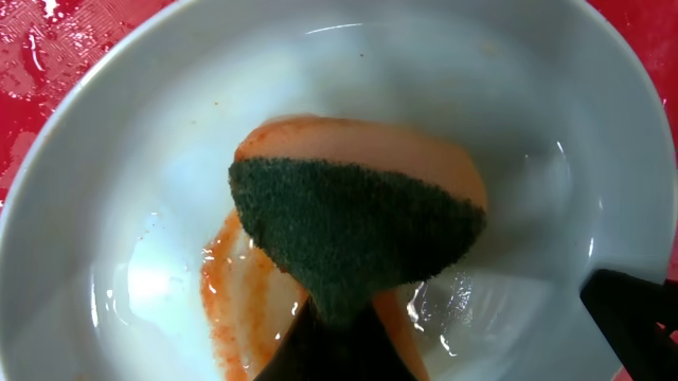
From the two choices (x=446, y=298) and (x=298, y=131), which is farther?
(x=446, y=298)

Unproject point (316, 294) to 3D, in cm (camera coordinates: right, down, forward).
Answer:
(-0.5, 2.3, 7.5)

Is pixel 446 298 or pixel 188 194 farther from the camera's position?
pixel 446 298

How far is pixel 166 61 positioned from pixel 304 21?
33mm

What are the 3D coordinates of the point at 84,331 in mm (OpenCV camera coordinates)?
(-70, 38, 93)

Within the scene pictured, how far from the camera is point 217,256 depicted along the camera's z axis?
96 mm

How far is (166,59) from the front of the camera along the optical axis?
7.6 centimetres

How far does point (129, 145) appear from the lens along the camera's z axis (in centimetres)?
8.3

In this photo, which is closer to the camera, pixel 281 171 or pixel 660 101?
pixel 281 171

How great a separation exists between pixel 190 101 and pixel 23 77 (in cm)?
3.6

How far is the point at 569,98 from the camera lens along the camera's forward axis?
10.0cm

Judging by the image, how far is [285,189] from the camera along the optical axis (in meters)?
0.075

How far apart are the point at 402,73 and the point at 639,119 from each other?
0.255 ft

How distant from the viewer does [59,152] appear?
0.078m

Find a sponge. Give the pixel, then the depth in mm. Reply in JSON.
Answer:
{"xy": [355, 227], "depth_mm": 75}

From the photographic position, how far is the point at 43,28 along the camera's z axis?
7.4cm

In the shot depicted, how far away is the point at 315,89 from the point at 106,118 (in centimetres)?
4.9

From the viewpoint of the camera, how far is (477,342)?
12.5 centimetres
